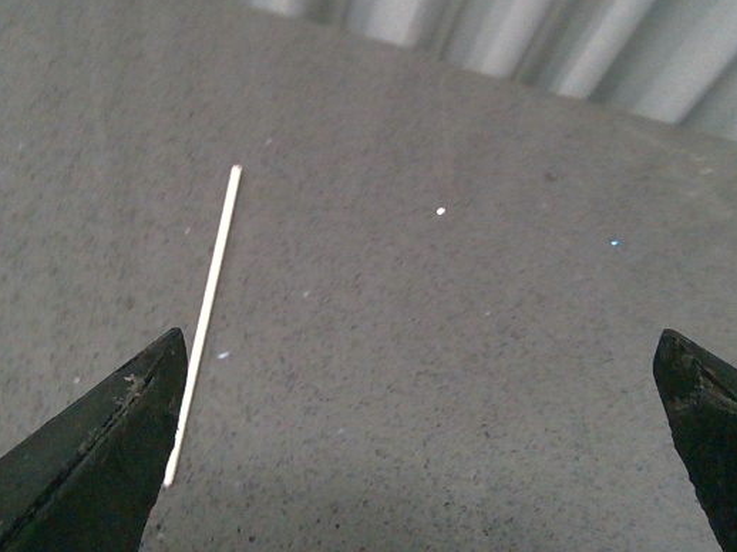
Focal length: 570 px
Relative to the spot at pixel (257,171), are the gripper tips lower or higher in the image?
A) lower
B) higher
A
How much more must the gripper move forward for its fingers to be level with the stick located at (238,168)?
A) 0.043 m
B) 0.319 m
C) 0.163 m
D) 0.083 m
B
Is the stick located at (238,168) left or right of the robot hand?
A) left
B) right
A
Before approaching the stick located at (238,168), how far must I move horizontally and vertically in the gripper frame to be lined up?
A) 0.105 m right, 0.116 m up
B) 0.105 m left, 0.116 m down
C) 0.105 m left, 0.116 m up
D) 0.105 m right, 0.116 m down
B
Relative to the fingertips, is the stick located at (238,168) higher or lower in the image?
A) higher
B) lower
A
